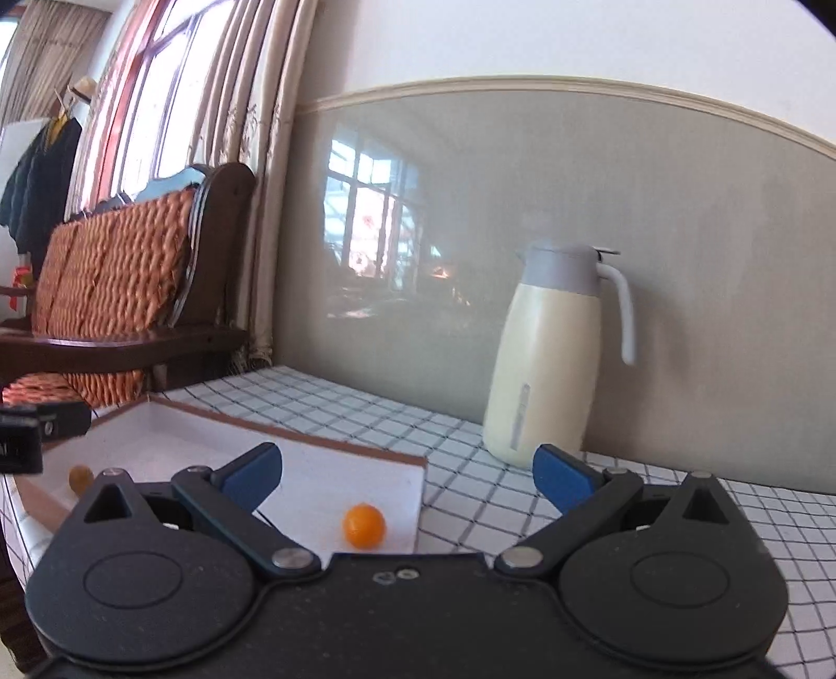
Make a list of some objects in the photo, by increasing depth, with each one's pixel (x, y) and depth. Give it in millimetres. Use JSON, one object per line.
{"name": "orange ball", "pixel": [364, 526], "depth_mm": 269}
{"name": "white shallow box", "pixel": [153, 438], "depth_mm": 376}
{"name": "cream thermos jug", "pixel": [544, 377], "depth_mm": 427}
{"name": "dark wooden bench", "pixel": [128, 296], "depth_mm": 702}
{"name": "beige curtain", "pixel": [246, 110], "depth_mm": 707}
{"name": "orange woven cushion", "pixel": [124, 267], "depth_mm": 746}

